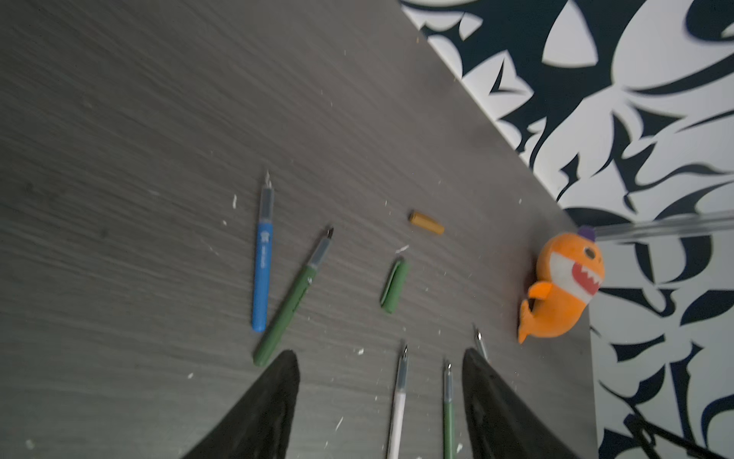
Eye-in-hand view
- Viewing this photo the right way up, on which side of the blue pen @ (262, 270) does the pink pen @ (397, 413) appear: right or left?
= right
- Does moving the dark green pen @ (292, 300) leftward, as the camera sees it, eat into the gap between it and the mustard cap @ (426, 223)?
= no
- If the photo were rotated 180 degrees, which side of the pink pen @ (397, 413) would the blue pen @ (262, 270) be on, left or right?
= right
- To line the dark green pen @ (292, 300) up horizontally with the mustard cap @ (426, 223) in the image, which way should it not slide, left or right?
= left
